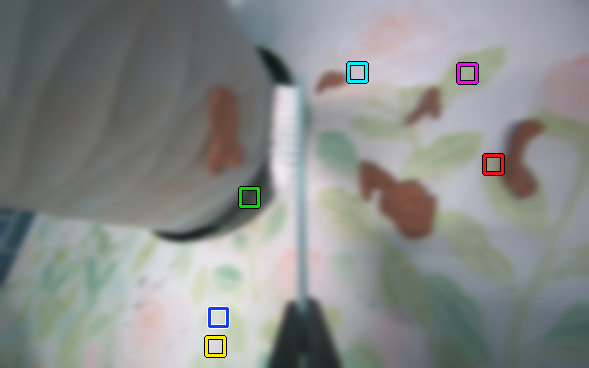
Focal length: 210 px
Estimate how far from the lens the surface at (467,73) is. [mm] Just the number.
161

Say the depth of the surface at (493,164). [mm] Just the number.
137

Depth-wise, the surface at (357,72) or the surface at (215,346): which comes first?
surface at (215,346)

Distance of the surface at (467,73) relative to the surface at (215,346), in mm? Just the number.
291

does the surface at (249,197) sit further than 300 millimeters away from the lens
no

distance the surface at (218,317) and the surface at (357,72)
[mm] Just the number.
249

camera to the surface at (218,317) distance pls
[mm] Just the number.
184

